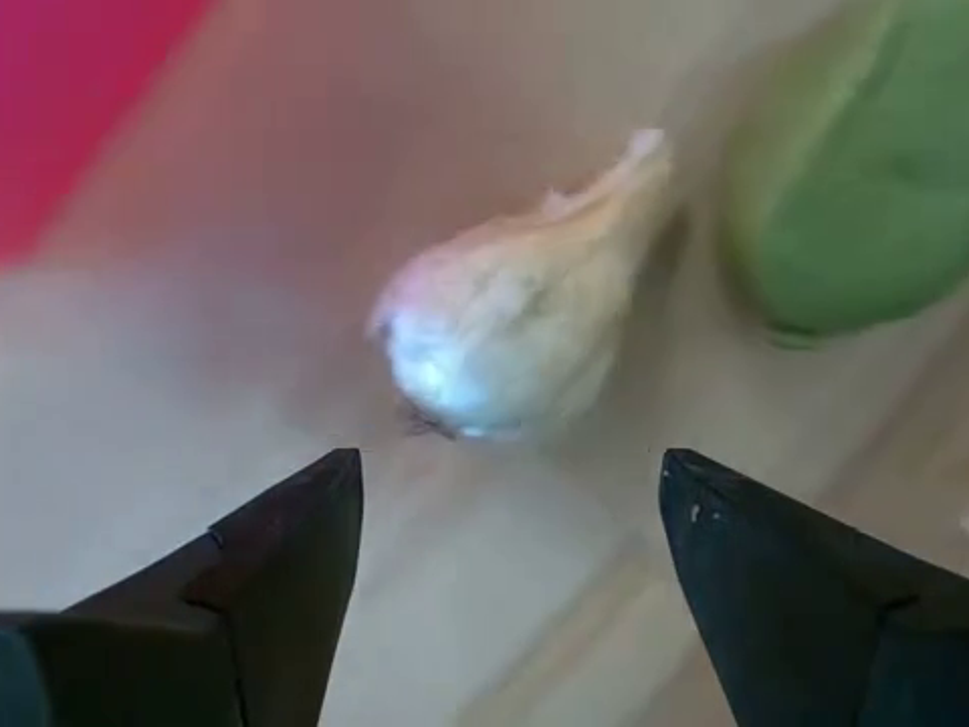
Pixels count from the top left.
Operator: move needed by the fingertips to reach the green fruit at (x=889, y=140), gripper frame
Answer in centimeters.
Robot: Right: 5.0 centimeters; up: 5.4 centimeters; forward: 0.0 centimeters
Operator: lateral/vertical alignment correction for the white garlic bulb at (x=499, y=316)
Answer in centimeters.
Robot: Left: 0.4 centimeters; up: 2.9 centimeters
